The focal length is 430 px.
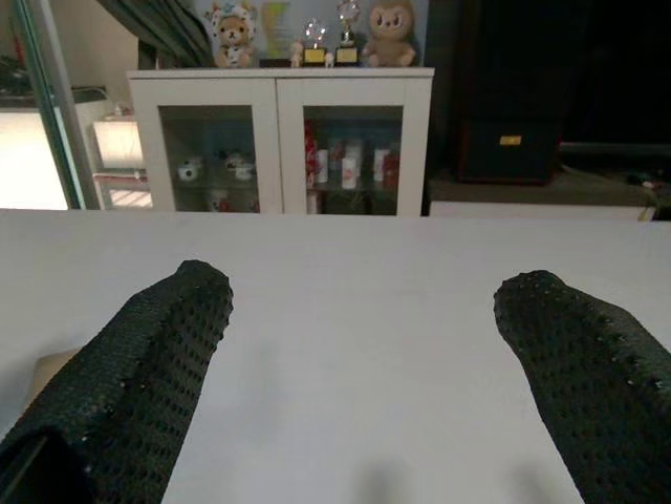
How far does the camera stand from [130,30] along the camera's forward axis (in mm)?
1110

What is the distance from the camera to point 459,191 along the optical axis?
0.985m

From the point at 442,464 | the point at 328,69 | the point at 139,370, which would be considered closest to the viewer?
the point at 139,370

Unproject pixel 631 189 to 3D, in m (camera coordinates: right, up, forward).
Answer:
(0.654, 0.129, 0.916)

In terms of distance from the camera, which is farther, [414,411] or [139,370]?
[414,411]

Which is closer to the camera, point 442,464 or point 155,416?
point 155,416

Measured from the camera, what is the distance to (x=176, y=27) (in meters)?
1.106

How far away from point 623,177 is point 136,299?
114.4 centimetres

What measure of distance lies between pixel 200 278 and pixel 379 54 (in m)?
1.113

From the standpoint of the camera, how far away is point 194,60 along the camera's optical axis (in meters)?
1.143

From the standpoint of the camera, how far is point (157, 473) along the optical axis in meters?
0.069

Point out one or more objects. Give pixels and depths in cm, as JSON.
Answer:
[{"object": "white cabinet", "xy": [277, 135], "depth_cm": 98.3}]

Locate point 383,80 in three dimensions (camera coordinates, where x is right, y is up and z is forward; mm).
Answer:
(109, 360, 904)

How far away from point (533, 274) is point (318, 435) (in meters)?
0.214

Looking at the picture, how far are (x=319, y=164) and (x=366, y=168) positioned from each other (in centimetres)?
11.6

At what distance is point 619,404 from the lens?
6.6cm

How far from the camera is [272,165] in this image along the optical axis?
1.012m

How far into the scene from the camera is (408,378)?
1.023 ft
